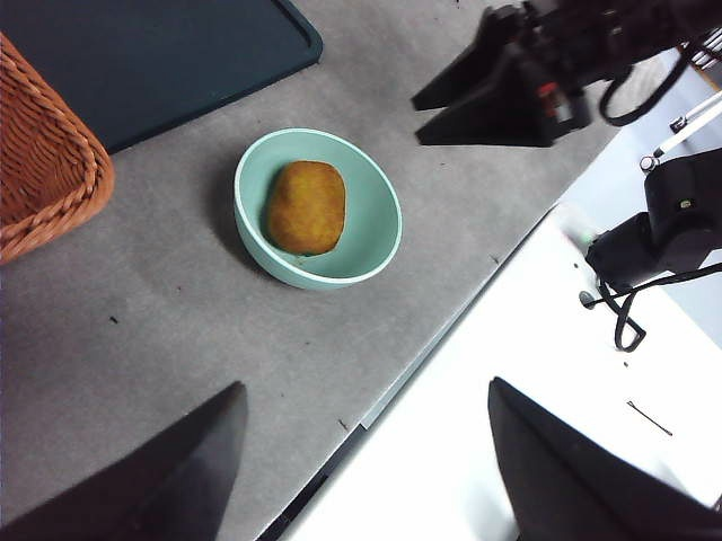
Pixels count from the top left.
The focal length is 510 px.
How far apart are the jaw tips and the fruit in cm?
Answer:
25
